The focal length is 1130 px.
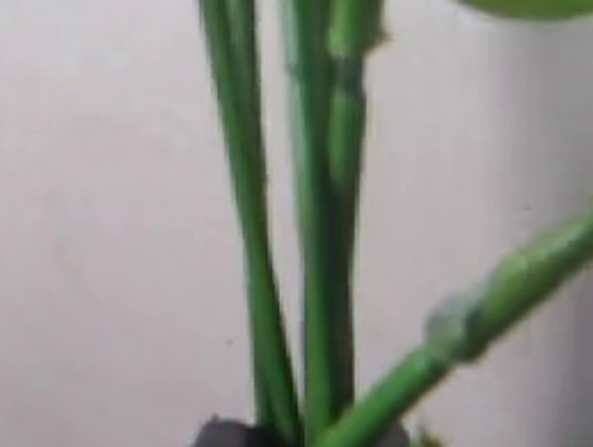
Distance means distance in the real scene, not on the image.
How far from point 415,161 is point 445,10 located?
1.9 cm

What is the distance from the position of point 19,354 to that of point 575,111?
0.367ft

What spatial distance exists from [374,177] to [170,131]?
0.119ft

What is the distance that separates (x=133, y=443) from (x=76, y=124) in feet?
0.17

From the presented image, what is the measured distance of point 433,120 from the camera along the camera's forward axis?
140 mm

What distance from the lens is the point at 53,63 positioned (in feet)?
0.59

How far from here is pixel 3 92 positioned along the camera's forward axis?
7.42 inches

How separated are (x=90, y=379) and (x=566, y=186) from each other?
0.09m

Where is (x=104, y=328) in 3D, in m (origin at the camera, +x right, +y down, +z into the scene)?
(-0.031, 0.017, 0.184)

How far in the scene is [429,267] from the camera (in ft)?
0.47

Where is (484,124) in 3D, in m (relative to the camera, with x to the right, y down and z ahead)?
(0.023, -0.012, 0.136)

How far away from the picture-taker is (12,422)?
0.20 m

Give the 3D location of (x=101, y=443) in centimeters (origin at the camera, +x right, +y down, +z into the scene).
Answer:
(-3.2, 3.7, 18.9)

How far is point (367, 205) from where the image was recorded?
149mm

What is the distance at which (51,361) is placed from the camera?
19.3cm

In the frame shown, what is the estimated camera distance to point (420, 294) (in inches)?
5.73

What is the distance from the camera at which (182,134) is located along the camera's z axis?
0.17 m
